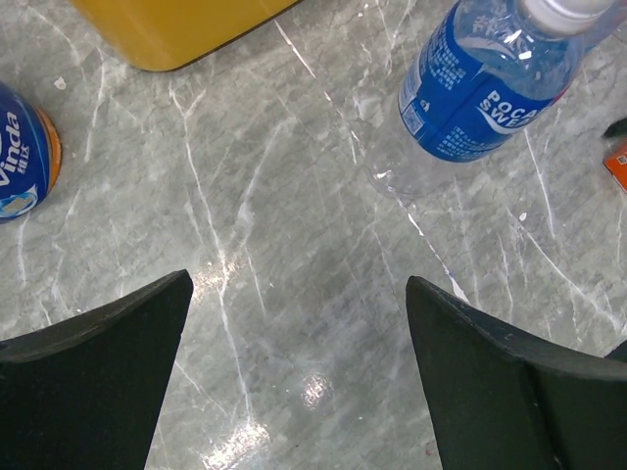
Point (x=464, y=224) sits 321 mm from the camera.
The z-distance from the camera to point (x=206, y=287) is 294 mm.
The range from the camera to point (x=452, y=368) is 106 mm.
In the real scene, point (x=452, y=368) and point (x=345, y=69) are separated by 289 mm, point to point.
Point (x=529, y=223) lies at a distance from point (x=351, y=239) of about 156 mm.
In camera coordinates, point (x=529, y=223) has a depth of 326 mm.
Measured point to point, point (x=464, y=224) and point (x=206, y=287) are 217 mm apart.
